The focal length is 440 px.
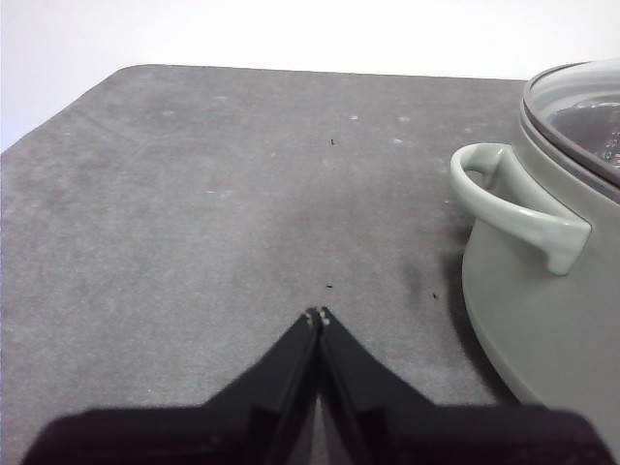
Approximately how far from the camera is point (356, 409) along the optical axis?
0.075m

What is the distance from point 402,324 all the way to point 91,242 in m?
0.240

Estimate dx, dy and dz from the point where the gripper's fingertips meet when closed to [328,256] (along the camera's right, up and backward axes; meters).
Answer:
(0.009, 0.009, -0.204)

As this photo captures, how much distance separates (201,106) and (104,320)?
0.382m

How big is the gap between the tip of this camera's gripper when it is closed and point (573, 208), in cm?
11.1

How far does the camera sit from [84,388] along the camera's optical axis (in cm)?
23.7

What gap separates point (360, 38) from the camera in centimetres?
71.5

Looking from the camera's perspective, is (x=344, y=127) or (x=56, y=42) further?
(x=56, y=42)

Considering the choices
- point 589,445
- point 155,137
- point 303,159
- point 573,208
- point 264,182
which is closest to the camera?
point 589,445

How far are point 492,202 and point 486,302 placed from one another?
0.085 metres

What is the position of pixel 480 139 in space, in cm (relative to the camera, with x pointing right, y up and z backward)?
(19.5, 11.3, -52.9)

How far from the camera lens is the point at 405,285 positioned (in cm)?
31.3

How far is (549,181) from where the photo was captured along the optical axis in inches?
7.14

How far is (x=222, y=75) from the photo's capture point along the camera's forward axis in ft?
2.293

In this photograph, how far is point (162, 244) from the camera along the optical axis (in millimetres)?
340

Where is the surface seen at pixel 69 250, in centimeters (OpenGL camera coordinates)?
(-18.5, -1.3, -33.1)

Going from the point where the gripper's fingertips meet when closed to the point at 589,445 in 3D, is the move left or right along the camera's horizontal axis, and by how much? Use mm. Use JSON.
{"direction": "right", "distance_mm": 32}

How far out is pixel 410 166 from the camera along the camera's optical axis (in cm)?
46.5

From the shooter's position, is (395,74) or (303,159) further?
(395,74)

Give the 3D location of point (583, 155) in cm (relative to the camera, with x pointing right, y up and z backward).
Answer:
(10.3, 3.0, -17.1)

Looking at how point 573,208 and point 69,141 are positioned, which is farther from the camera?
point 69,141

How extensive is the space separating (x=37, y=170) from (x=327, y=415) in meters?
0.437

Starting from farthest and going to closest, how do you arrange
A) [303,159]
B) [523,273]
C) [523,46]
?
[523,46] → [303,159] → [523,273]

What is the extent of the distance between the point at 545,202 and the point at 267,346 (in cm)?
17.0

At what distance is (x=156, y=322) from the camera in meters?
0.277

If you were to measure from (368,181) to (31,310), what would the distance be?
29.6 cm

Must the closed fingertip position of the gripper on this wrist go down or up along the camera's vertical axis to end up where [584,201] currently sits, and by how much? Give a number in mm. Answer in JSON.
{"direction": "up", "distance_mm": 39}
